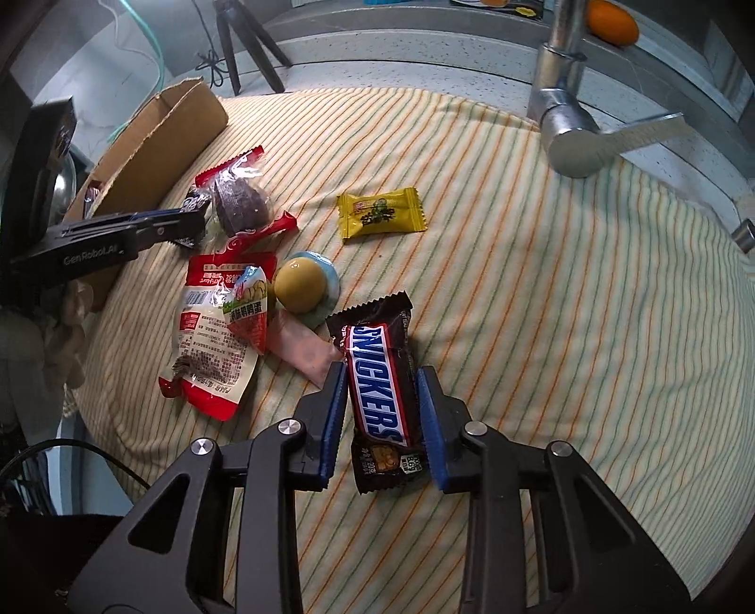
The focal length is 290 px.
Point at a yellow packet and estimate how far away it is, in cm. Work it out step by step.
Pixel: (391, 212)
Endpoints: (339, 216), (422, 208)
Apparent size = √((422 − 339)² + (216 − 208)²) = 83 px
True size ≈ 4.7 cm
Distance = focal length × true size / apparent size = 290 × 4.7 / 83 = 16.4 cm
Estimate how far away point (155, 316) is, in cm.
17.6
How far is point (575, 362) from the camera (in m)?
0.118
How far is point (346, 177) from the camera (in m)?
0.178
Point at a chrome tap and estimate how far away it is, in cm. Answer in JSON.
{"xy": [575, 146], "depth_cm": 12.5}
